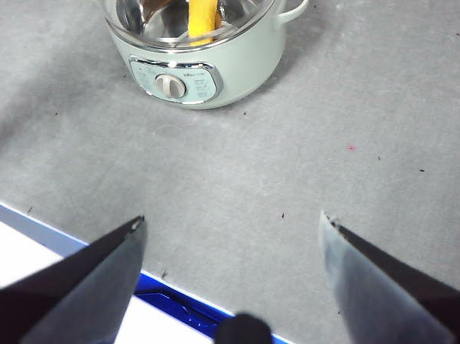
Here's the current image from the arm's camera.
Gripper aimed at the corn at column 203, row 11, within 40 mm? Reply YES or NO. -> NO.
How far is the pot at column 240, row 51 laterally from where the fingertips are? -> Right by 3 mm.
How much more forward travel do the fingers need to be level with the corn at column 203, row 11? -> 424 mm.
Teleop question: on the wrist feed, do I drive up or down to aim at the pot at column 240, row 51? -> Up.
